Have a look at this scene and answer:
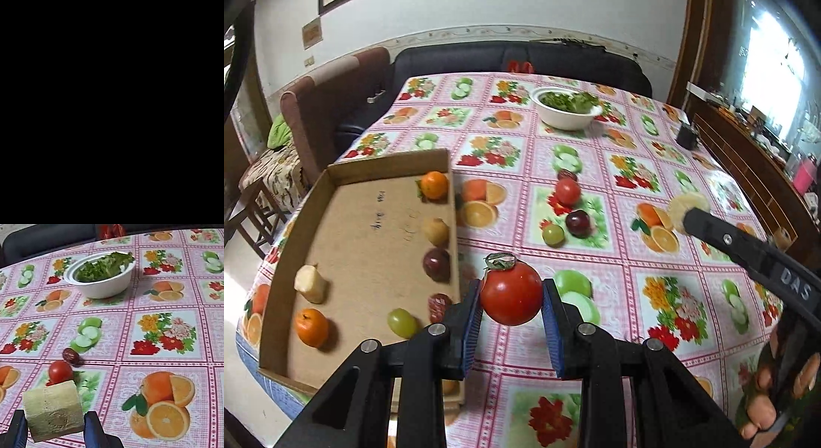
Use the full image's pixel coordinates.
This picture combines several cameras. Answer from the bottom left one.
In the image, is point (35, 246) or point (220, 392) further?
point (35, 246)

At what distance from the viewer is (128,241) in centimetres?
55.2

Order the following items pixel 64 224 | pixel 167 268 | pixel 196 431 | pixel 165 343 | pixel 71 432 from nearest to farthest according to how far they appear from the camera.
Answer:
pixel 71 432
pixel 196 431
pixel 165 343
pixel 167 268
pixel 64 224

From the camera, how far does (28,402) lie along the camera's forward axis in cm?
10.9

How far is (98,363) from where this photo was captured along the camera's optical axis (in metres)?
0.300

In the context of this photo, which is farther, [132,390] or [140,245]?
[140,245]

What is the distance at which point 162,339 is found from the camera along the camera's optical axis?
31.2 centimetres

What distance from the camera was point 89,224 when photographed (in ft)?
4.585

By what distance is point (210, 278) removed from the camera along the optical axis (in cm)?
42.5

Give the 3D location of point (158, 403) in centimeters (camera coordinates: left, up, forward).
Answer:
(-5.4, -7.1, 23.2)

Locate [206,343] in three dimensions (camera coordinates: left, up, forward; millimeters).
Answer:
(-133, -7, 287)

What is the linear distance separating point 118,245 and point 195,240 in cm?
20.5

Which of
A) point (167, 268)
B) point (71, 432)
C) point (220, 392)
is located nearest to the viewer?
point (71, 432)

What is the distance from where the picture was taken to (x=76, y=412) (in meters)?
0.111

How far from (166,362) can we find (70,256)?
424 millimetres

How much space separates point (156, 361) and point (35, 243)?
1560mm

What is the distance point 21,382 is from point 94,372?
10.9cm

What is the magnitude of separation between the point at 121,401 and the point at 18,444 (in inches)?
6.88

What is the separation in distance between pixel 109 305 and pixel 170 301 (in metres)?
0.113

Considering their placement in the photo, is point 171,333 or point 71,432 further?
point 171,333

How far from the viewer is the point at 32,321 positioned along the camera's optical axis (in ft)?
1.407

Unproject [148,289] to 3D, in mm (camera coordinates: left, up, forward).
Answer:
(-74, 90, 429)

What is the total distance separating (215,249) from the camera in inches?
18.97
